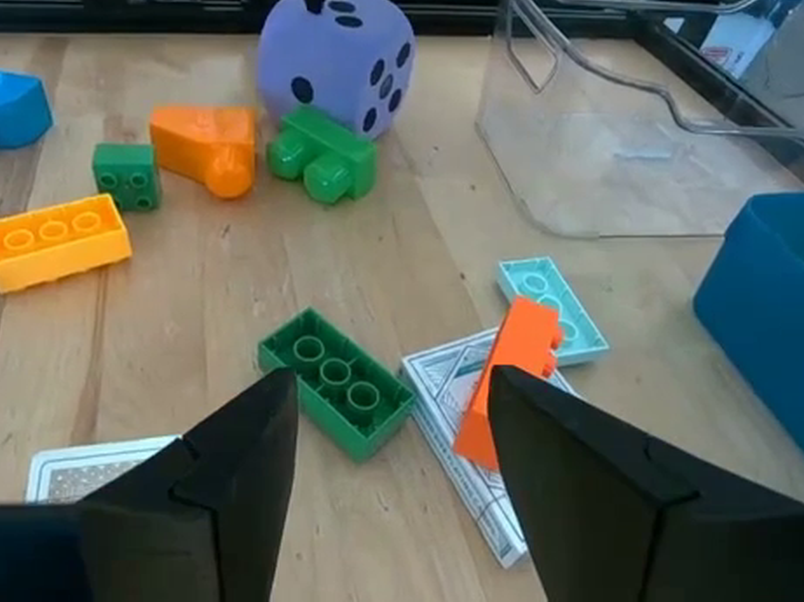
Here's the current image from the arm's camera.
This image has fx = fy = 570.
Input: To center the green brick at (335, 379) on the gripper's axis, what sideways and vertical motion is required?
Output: Left by 0.012 m and down by 0.066 m
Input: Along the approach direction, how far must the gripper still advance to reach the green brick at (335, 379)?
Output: 0.119 m
